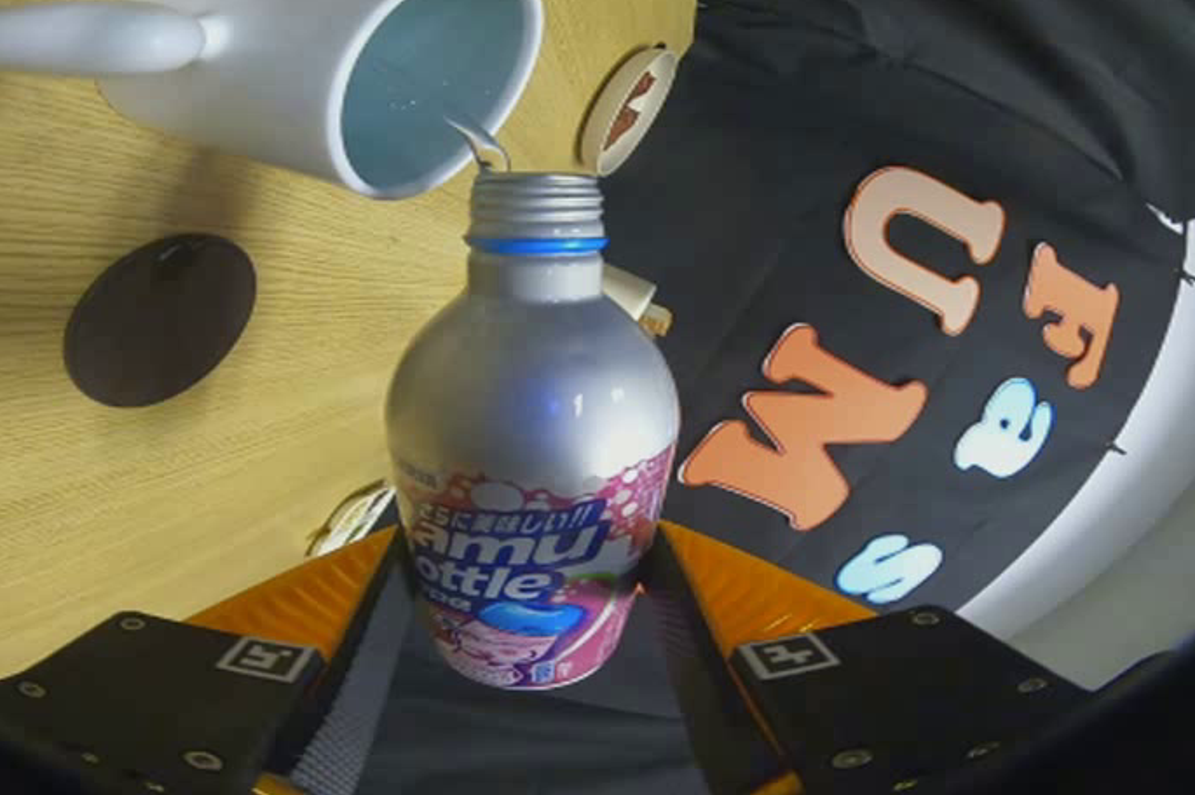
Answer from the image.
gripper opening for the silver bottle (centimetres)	5.9
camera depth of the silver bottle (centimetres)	9.9
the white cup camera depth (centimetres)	8.3
